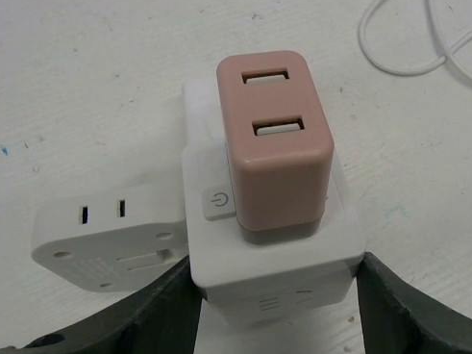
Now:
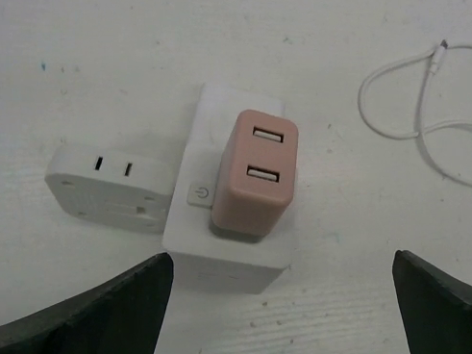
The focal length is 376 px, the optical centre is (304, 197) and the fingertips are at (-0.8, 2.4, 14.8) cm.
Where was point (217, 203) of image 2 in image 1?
[237, 198]
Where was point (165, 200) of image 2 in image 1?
[183, 229]
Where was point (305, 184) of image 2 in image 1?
[341, 164]
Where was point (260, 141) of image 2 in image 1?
[258, 88]
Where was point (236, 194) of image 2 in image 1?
[251, 168]
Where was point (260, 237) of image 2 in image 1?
[314, 223]
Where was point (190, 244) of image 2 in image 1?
[230, 269]
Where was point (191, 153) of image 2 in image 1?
[191, 157]
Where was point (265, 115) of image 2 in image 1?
[252, 55]
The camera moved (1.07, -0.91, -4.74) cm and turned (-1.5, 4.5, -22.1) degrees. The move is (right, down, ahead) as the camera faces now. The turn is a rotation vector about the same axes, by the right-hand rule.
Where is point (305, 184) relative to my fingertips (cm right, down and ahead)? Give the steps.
Match in image 1: (341, 164)
Lens distortion: small
Without the rotation = (341, 164) rotated by (1.5, -4.5, 22.1) degrees = (324, 165)
Shift in x = 324 - 305 = 19 px
Pixels from centre = 324 - 304 = 20 px
Depth = (focal length * move right - pixels from centre * move ahead) / shift = (376 * 1.07 - 20 * (-4.74)) / 19 = (402.32 - (-94.8)) / 19 = 497.12 / 19 = 26.2 cm
Right of the camera = (x - centre x) * depth / focal length = (305 - 304) * 26.2 / 376 = 0.1 cm
Down from the camera = (y - centre y) * depth / focal length = (184 - 197) * 26.2 / 376 = -0.9 cm
From the fingertips = (right, down, depth) - fingertips = (0.1, -0.9, 26.2) - (-0.8, 2.4, 14.8) = (0.9, -3.3, 11.4) cm
If I closed now, would that point be between the fingertips? no
